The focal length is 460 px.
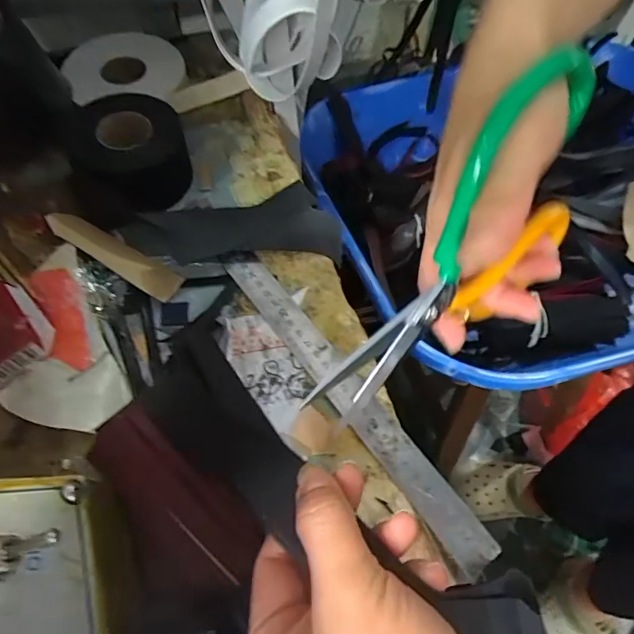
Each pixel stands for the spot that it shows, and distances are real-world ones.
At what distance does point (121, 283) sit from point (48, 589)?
19.5 cm

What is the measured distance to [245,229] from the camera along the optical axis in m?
0.349

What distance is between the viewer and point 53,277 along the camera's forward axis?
0.978 ft

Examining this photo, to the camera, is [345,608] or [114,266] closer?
[345,608]

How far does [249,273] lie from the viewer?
33.8 centimetres

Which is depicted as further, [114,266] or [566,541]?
[566,541]

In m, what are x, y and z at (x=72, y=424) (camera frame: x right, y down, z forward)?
(-0.135, 0.060, 0.255)

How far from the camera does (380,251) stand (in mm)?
594

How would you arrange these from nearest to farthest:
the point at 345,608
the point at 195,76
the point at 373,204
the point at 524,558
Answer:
the point at 345,608
the point at 195,76
the point at 373,204
the point at 524,558

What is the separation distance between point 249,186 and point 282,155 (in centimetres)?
4.7

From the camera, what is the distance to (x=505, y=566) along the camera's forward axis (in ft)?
2.903

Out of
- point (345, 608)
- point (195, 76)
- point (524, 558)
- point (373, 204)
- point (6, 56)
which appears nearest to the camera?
point (345, 608)

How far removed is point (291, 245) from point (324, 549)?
9.22 inches

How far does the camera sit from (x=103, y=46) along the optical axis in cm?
39.7

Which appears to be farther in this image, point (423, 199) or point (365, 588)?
point (423, 199)

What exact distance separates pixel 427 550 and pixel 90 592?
0.172m

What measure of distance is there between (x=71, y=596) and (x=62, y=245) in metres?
0.219

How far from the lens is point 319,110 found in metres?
0.641

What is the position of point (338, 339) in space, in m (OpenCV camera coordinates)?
(0.015, 0.016, 0.320)

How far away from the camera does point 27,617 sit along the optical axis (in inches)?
6.48

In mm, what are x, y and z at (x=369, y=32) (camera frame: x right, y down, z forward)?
(123, -663, 1072)

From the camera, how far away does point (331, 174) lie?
24.42 inches

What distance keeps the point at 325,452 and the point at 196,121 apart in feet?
0.984
